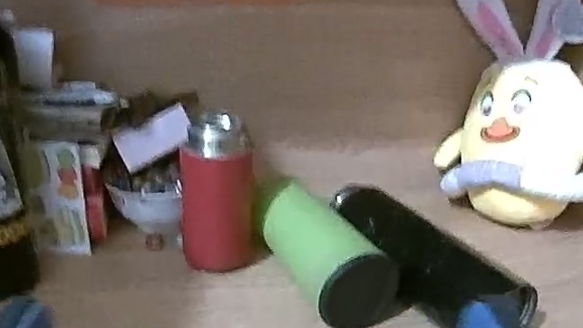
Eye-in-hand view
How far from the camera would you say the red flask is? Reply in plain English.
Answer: The red flask is at a depth of 43.4cm.
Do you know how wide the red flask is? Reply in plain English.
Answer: The red flask is roughly 5.8cm across.
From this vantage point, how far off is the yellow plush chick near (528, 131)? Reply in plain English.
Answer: The distance between the lens and the yellow plush chick near (528, 131) is 50.7cm.
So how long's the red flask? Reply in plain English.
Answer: The longest visible dimension of the red flask is 13.4cm.
